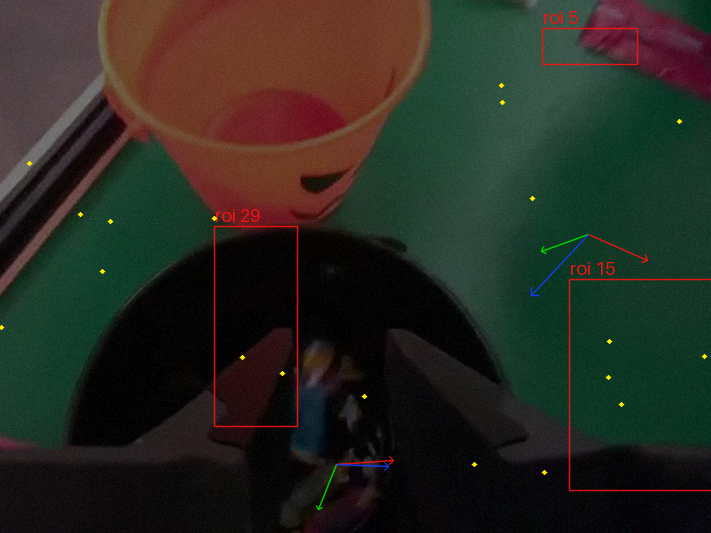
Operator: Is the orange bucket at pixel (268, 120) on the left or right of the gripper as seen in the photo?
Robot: left
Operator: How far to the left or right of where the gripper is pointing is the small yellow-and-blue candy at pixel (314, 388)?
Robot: Roughly 4mm to the left.
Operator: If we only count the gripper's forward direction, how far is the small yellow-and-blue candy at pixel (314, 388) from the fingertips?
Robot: Something like 124mm.
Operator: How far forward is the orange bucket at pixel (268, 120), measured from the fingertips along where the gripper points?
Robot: 240mm.
